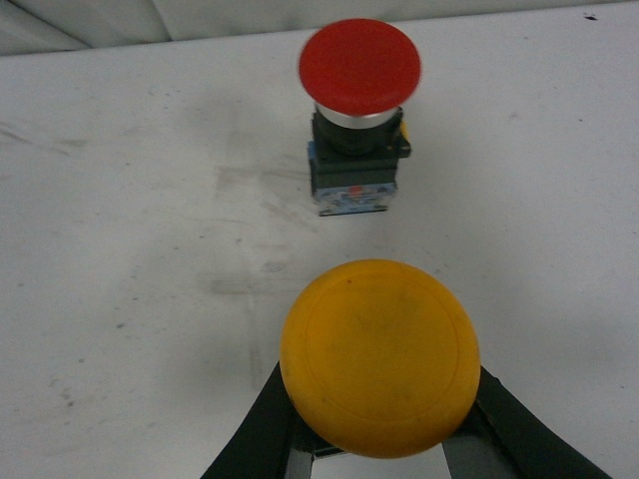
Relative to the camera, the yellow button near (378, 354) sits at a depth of 7.0 cm.
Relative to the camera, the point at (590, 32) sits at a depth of 22.4 cm.
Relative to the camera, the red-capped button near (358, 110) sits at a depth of 11.6 cm.
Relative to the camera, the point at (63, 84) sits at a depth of 21.5 cm.
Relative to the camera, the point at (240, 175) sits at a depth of 19.0 cm.
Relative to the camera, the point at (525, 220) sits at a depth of 17.9 cm.
